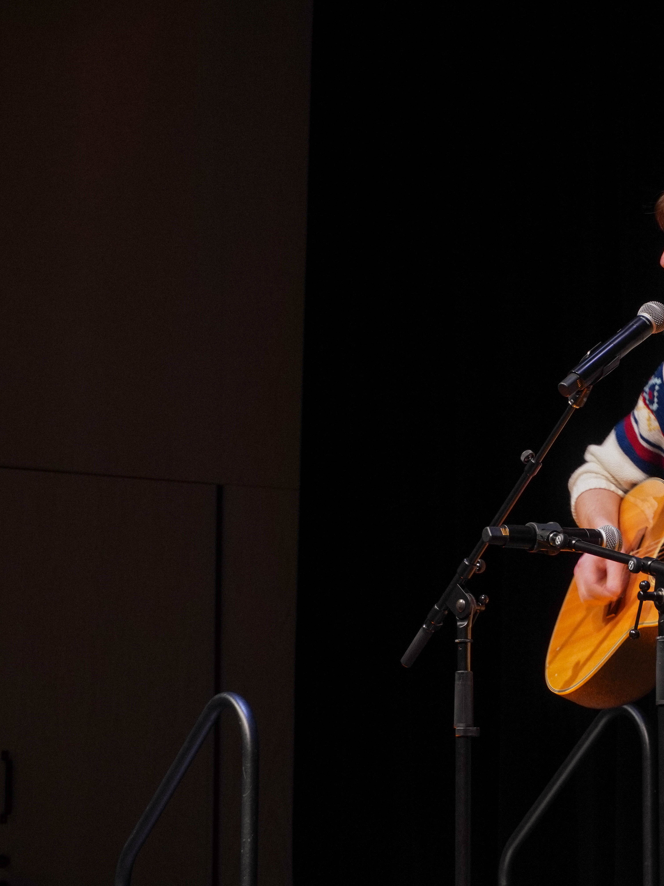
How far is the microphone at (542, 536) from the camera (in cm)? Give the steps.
Edges: (481, 537), (620, 537)
Physical size parallel to the image plane ≈ 20.7 cm
Size in the image = 620 - 481 = 139 px
Focal length ≈ 2750 px
Distance from the camera = focal length * physical size / size in the image = 2750 * 20.7 / 139 = 409.5 cm
